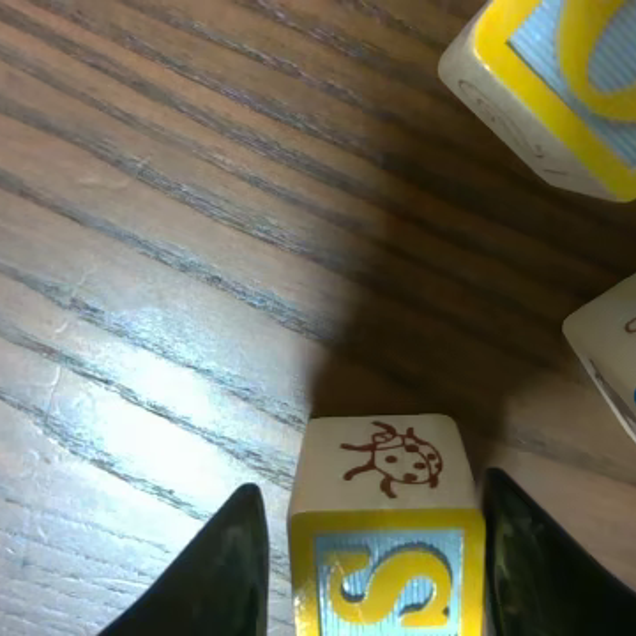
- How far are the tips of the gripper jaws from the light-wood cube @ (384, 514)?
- Close to 1.3 centimeters.
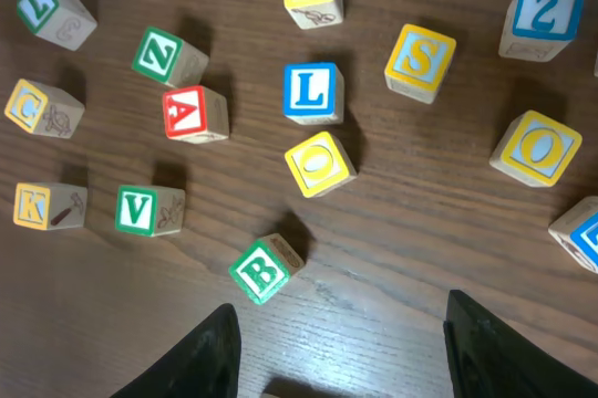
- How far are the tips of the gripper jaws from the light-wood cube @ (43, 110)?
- Close to 27.2 centimeters.
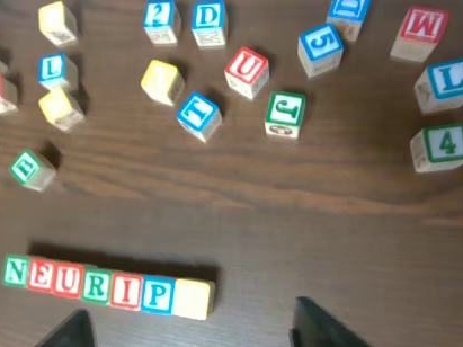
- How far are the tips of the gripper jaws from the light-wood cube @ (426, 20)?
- Close to 34.2 centimeters.
